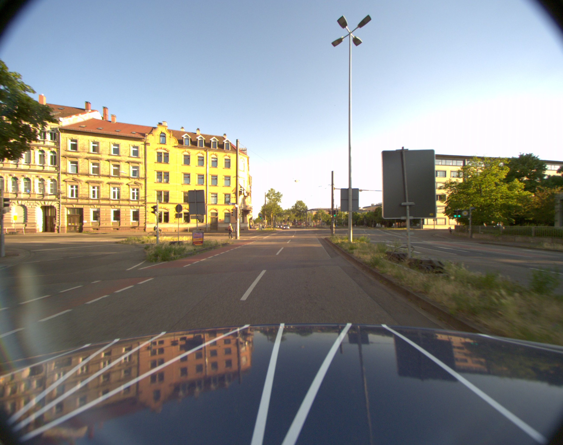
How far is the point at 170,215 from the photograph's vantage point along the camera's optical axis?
1591 inches

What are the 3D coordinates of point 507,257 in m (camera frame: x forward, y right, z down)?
(10.26, 11.66, 1.72)

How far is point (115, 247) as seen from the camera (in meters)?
15.3

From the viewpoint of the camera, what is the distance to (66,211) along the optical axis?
30149 mm

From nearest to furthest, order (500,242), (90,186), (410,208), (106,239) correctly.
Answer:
(410,208) → (500,242) → (106,239) → (90,186)

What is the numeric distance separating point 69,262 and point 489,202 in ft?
116

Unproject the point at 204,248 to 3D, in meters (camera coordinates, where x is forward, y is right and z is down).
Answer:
(12.72, -5.01, 1.49)

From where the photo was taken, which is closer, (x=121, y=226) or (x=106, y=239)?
(x=106, y=239)

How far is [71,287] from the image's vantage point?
577cm

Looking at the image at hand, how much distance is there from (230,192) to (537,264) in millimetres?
36598

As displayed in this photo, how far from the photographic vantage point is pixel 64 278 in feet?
22.2

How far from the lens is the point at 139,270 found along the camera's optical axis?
7723 mm

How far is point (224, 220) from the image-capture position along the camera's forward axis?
122ft

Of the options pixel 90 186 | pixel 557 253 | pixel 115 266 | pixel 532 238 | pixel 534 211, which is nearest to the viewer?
pixel 115 266

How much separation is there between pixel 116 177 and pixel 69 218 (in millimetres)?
8983

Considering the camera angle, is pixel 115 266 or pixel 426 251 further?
pixel 426 251

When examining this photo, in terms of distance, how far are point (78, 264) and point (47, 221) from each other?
3403 centimetres

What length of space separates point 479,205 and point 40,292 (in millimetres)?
33516

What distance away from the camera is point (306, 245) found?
15.1m

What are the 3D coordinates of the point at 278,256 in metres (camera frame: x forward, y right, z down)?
(9.93, -0.19, 1.62)

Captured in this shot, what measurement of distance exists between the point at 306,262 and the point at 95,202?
38.4 metres

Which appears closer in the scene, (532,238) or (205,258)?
(205,258)

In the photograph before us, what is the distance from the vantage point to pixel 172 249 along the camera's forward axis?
11.8 meters
